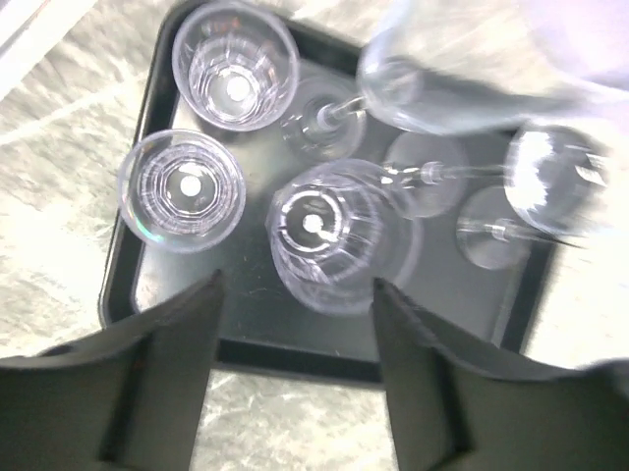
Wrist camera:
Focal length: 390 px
To shove the short faceted tumbler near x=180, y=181 toward the middle of the image, which side of it do you press on, left or right?
=> Left
Which half, top or bottom, does the short faceted tumbler occupy after the frame is given a three-quarter turn anticlockwise?
=> Top
